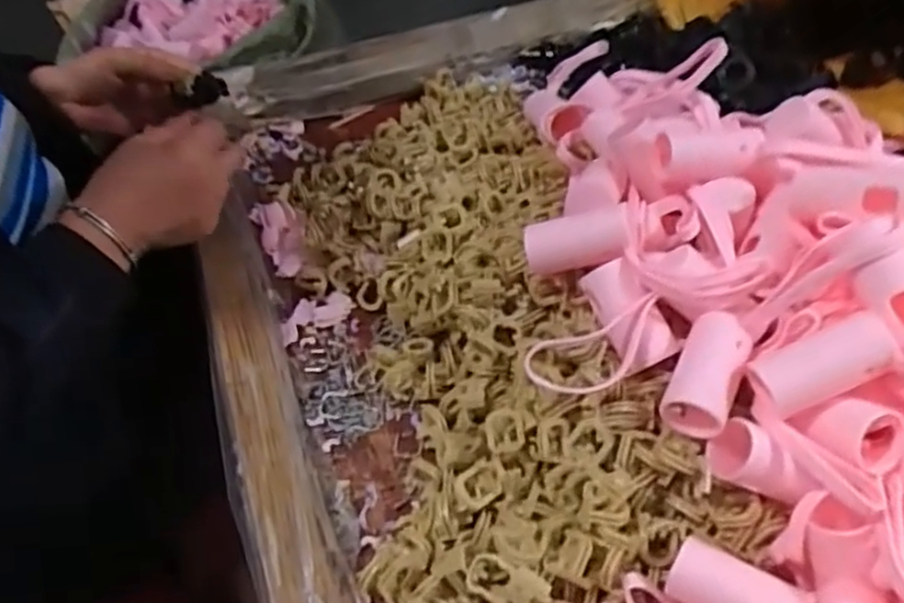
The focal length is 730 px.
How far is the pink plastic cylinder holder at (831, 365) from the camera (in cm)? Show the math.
Opposite edges: (766, 391), (890, 334)
Real size ~ 6.6 cm
Size in the image = sqrt((890 - 766)**2 + (391 - 334)**2) = 136 px
Depth = focal length * real size / size in the image = 730 * 6.6 / 136 = 35.4 cm
